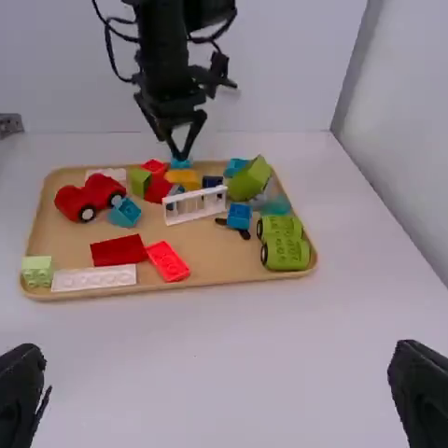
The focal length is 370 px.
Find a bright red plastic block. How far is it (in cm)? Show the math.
Location: (171, 266)
Edge pixels: (157, 269), (176, 254)
Size in pixels = sqrt((176 - 157)^2 + (269 - 254)^2) = 24 px
Actual size: about 3.1 cm
Distance = focal length * actual size / size in pixels = 370 * 3.1 / 24 = 47.8 cm
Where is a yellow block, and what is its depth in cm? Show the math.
Location: (188, 177)
Edge pixels: (169, 181), (200, 179)
Size in pixels = sqrt((200 - 169)^2 + (181 - 179)^2) = 31 px
Actual size: about 5.0 cm
Distance = focal length * actual size / size in pixels = 370 * 5.0 / 31 = 59.7 cm
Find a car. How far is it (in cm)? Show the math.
Location: (79, 204)
Edge pixels: (63, 212), (114, 180)
Size in pixels = sqrt((114 - 63)^2 + (212 - 180)^2) = 60 px
Actual size: about 8.8 cm
Distance = focal length * actual size / size in pixels = 370 * 8.8 / 60 = 54.3 cm
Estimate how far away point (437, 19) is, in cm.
51.8
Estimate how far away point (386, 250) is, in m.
0.53
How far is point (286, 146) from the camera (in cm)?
73.7
